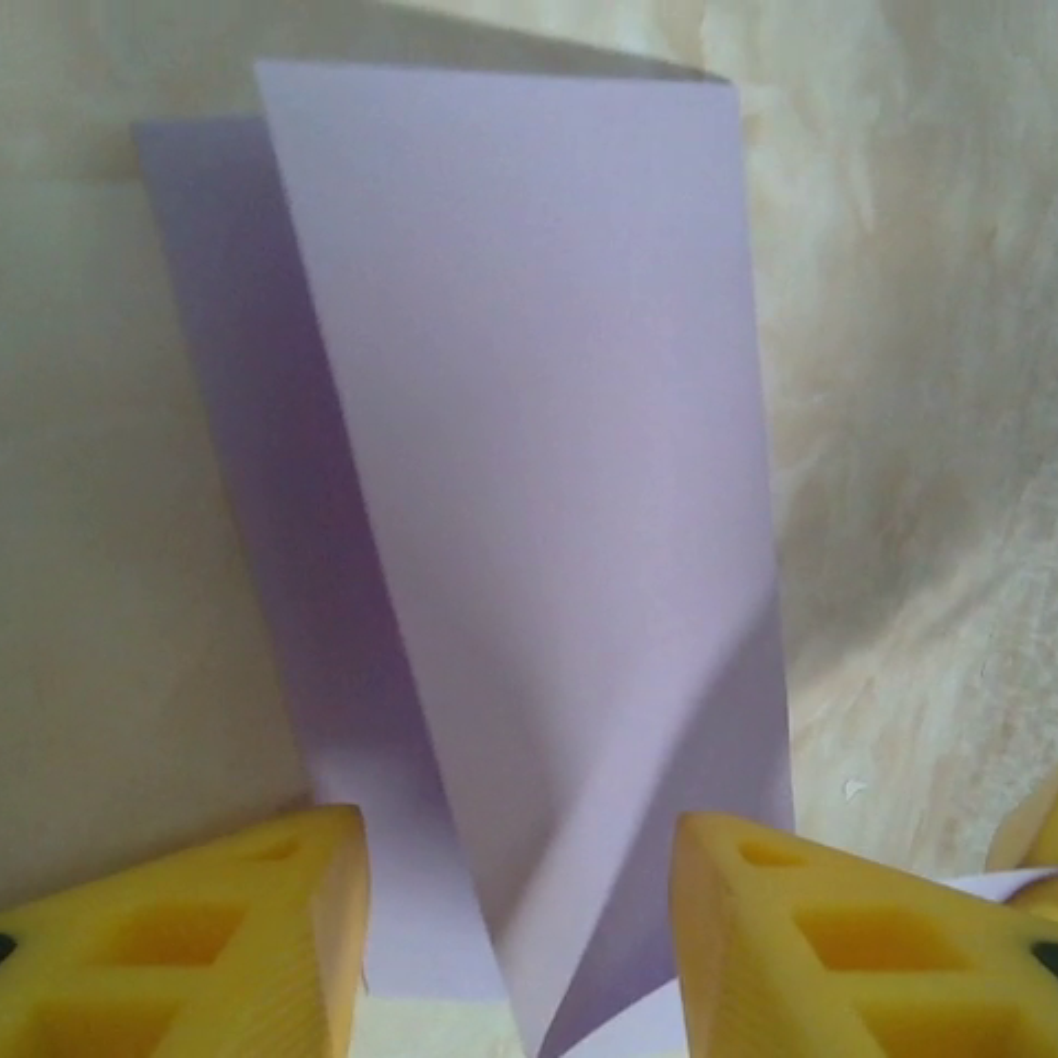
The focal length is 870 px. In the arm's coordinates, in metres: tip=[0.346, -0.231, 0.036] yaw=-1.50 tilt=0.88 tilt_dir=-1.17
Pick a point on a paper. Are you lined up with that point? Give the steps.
Paper: at (519, 247)
Where the gripper would land if lowered vertically: (392, 789)
Error right in the image ~ 0.016 m
Error up in the image ~ 0.065 m
Image right, in the arm's axes = (cos(yaw), sin(yaw)) = (cos(-1.50), sin(-1.50)) = (0.071, -0.997)
Image up, in the arm's axes = (-sin(yaw), cos(yaw)) = (0.997, 0.071)
Move = error right * image right + error up * image up = 0.016 * (0.071, -0.997) + 0.065 * (0.997, 0.071) = (0.066, -0.011) m
Goal = tip + move = (0.346, -0.231) + (0.066, -0.011) = (0.412, -0.242) m
Length of the move = sqrt(0.066**2 + (-0.011)**2) = 0.067 m
Lined up (within 0.02 m)? 0.067 >= 0.02, so no
